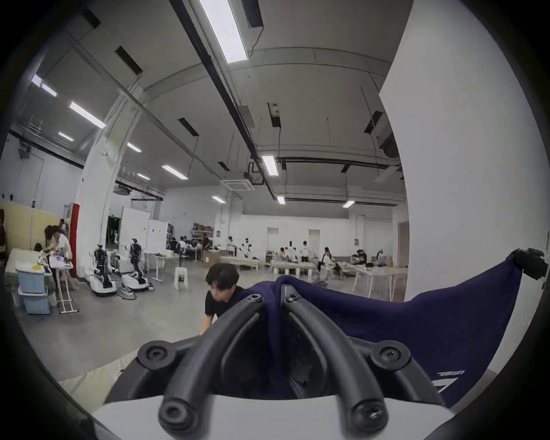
how much farther is point (173, 157) compared to point (401, 159)
Report lengths in metres. Answer: It's 5.27 m farther away.
Is the separation between point (220, 160) and the camera under 10 m? Answer: yes
Would you say point (320, 118) sits under 3 m away from the camera? Answer: no
Estimate how far from the lens point (152, 109) is. Report lengths in metres. Answer: Its depth is about 3.57 m.
